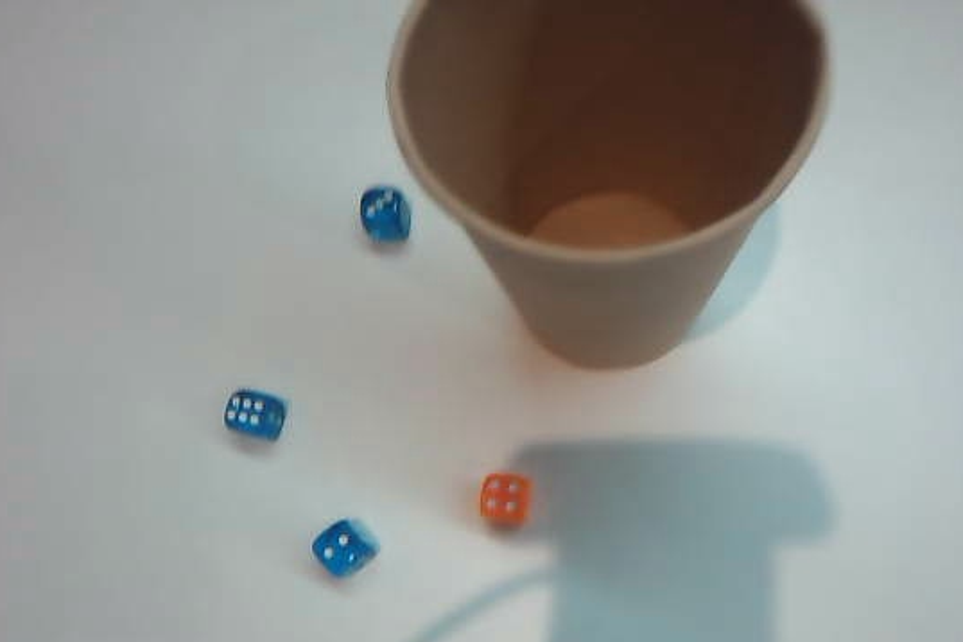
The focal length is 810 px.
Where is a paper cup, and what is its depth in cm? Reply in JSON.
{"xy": [608, 142], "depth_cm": 20.9}
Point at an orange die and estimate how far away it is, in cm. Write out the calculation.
Pixel: (506, 497)
Edges: (505, 474), (505, 524)
Span in pixels = 524 - 474 = 50 px
Real span ≈ 1.3 cm
Depth = focal length * real span / span in pixels = 810 * 1.3 / 50 = 21.1 cm
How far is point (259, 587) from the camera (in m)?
0.22
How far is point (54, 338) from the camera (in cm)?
24.3
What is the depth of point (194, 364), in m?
0.24
